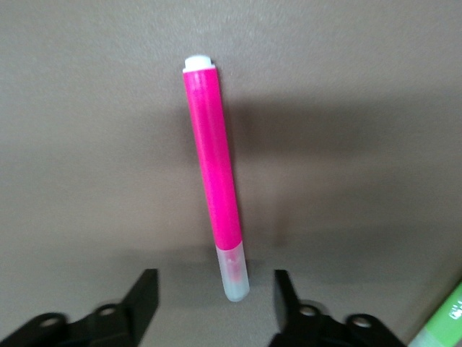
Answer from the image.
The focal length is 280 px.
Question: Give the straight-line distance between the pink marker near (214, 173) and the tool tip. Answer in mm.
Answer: 69

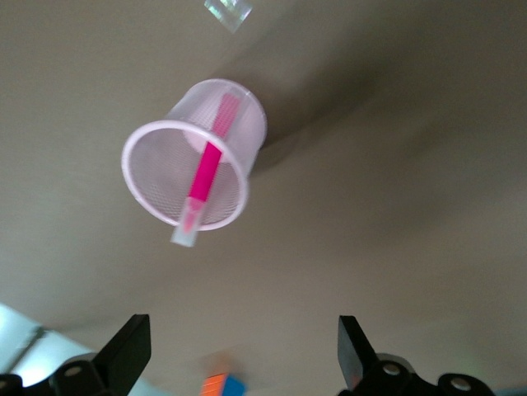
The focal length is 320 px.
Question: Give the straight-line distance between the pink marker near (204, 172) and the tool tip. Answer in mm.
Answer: 118

